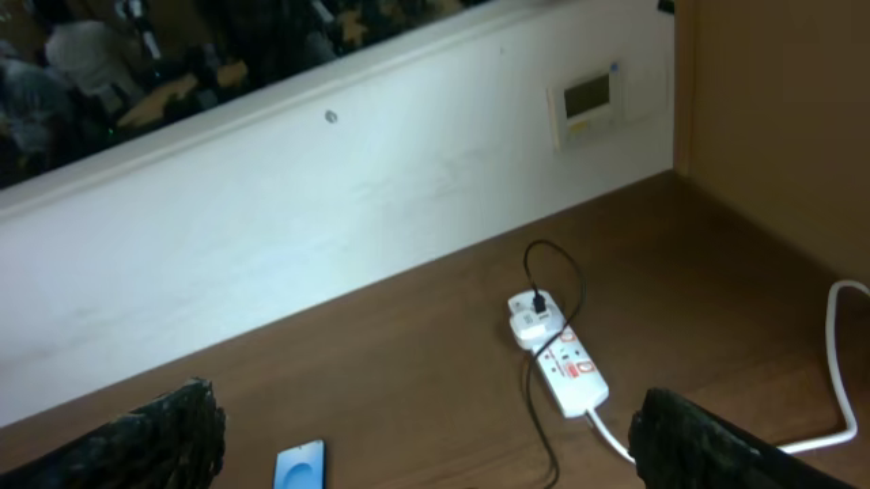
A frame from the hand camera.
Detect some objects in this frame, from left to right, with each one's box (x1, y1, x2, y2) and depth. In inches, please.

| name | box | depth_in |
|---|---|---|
| white power strip | [508, 291, 609, 418] | 21.8 |
| white wall thermostat | [548, 61, 624, 151] | 28.8 |

